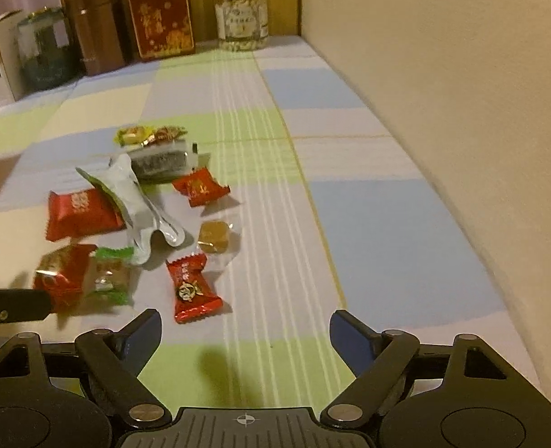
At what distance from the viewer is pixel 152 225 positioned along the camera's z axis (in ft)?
0.78

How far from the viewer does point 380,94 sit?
1.247 feet

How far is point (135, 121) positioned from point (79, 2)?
1.100ft

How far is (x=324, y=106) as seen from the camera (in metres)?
0.41

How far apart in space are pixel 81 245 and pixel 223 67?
41.2cm

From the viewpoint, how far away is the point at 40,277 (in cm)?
17.9

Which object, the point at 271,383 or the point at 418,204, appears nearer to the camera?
the point at 271,383

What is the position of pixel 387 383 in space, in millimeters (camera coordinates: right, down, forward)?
(26, 36, 68)

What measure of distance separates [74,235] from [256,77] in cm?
36.2

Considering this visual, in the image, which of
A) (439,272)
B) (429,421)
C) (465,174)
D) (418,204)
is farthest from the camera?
(418,204)

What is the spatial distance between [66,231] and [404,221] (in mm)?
273

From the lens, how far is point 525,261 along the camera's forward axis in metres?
0.19

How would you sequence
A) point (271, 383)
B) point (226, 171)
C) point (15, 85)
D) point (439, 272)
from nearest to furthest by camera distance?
point (271, 383)
point (439, 272)
point (226, 171)
point (15, 85)

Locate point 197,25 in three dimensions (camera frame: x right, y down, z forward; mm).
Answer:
(-154, -421, 613)

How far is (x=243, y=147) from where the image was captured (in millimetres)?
338

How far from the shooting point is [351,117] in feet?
1.27

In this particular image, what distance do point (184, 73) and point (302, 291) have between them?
0.45 m

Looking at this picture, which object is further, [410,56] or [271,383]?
[410,56]

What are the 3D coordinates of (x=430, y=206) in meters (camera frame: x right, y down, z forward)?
(0.137, -0.016, 0.277)

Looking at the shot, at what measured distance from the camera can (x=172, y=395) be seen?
0.16 meters

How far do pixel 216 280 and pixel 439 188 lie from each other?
0.716ft

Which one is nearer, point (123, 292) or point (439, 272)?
point (123, 292)

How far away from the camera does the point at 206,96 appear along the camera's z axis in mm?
435
